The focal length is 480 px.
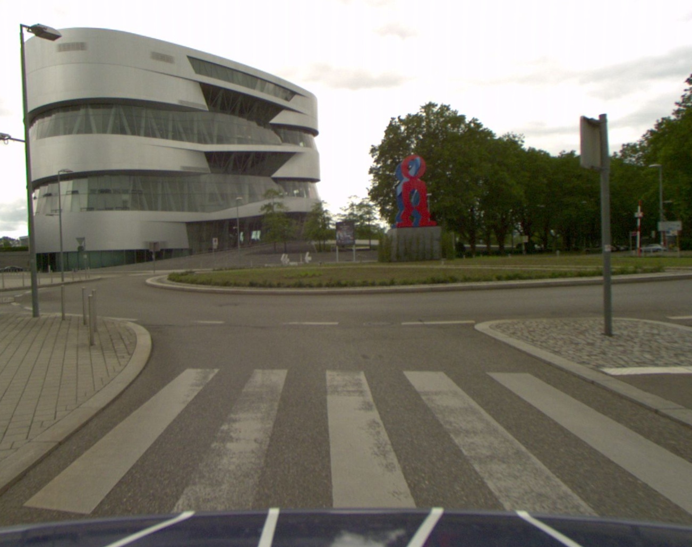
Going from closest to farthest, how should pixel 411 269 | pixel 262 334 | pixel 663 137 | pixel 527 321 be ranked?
pixel 262 334, pixel 527 321, pixel 411 269, pixel 663 137

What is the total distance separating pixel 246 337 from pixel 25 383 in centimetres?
467

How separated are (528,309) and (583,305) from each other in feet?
4.81

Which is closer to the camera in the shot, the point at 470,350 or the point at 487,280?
the point at 470,350

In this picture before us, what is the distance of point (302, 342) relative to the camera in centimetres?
930

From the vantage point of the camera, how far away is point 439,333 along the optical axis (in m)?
10.00

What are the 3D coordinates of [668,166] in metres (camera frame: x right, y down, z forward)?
(33.41, -11.43, 57.18)

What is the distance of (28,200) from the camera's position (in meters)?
12.2

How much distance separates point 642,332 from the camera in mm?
9502

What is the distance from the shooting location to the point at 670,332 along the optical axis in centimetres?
957

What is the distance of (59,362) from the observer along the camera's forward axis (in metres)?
7.45

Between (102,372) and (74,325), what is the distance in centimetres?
564

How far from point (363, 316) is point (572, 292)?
739 centimetres

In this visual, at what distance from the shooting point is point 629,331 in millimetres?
9590

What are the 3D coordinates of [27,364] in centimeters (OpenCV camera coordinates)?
(-527, 149, 725)

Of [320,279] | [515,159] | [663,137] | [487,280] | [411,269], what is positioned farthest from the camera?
[515,159]

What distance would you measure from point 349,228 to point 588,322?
64375 millimetres

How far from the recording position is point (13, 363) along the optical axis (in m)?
7.00

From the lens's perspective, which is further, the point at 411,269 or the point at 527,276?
the point at 411,269

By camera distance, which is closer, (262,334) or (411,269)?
(262,334)

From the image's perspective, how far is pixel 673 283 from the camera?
17746mm

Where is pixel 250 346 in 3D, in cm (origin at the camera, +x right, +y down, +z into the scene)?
(-193, 142, 925)

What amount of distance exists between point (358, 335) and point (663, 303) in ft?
27.1
